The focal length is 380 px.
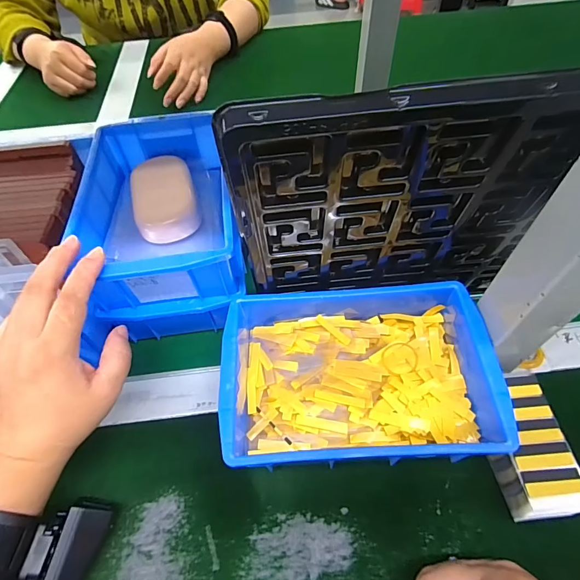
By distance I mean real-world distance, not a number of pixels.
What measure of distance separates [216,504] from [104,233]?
252mm

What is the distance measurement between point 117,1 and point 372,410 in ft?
3.012

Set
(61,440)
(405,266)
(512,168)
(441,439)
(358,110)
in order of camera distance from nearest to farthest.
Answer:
(358,110)
(512,168)
(61,440)
(441,439)
(405,266)

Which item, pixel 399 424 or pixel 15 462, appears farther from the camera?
pixel 399 424

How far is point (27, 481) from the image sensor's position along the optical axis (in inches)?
9.13

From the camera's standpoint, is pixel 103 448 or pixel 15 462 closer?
pixel 15 462

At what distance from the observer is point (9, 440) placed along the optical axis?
0.770ft

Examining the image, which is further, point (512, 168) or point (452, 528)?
point (452, 528)

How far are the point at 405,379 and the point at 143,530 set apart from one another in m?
0.231

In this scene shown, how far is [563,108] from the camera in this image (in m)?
0.172

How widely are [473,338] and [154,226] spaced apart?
0.955 ft

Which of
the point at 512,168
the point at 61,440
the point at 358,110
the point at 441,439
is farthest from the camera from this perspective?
the point at 441,439

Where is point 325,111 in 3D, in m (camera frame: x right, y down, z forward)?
(0.016, -0.079, 0.165)

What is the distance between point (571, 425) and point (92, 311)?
0.416 m

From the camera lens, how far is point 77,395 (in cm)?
24.5

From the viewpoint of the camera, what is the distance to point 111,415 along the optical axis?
1.082 ft

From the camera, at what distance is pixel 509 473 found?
0.269 meters

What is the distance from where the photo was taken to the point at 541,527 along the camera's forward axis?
27.1 centimetres

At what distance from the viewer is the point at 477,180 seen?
0.218 meters

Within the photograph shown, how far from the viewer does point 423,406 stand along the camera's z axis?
286 mm

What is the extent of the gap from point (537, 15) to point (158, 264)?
80.1 centimetres

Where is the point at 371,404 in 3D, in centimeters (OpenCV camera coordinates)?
(6.3, 8.9, 29.3)

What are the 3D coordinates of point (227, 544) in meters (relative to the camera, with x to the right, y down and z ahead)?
(-0.045, 0.186, 0.274)
